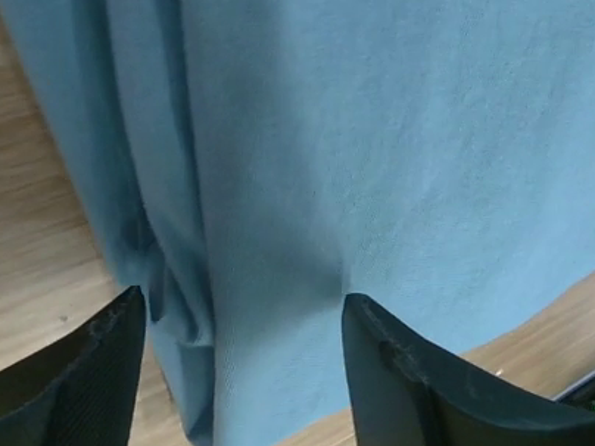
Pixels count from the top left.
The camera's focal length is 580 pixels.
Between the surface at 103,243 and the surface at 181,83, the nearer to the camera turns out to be the surface at 181,83.
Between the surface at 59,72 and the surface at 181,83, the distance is 0.025m.
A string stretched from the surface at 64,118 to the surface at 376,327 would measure 0.078m.
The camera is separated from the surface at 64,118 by 0.120m.
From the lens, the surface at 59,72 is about 0.113m away.
